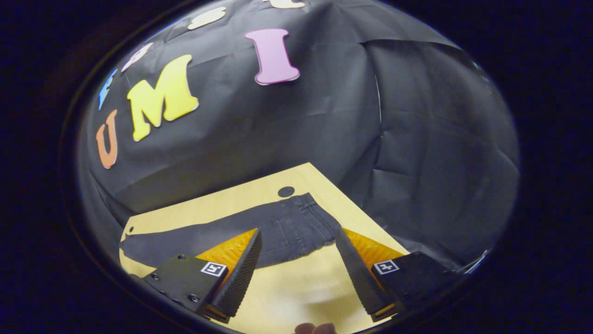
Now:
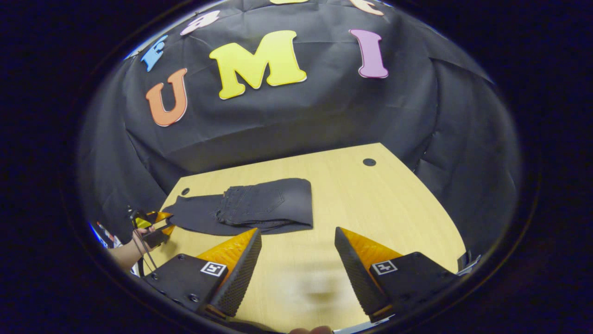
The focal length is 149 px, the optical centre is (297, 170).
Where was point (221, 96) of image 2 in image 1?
[135, 138]
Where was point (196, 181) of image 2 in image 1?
[137, 220]
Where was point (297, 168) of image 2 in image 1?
[207, 208]
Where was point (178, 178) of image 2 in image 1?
[128, 217]
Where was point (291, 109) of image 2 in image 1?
[188, 143]
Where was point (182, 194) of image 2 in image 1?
[129, 231]
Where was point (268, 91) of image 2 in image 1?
[167, 127]
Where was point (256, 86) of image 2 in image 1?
[157, 124]
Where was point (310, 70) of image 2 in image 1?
[202, 94]
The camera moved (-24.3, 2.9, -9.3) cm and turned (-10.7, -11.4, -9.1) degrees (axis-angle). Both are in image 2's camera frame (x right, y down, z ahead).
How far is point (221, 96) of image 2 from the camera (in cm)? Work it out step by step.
In image 1: (135, 138)
Lens distortion: too large to triangulate
Depth by eye ~ 48.0 cm
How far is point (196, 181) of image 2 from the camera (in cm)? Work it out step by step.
In image 1: (137, 220)
Lens distortion: too large to triangulate
Depth by eye ~ 64.5 cm
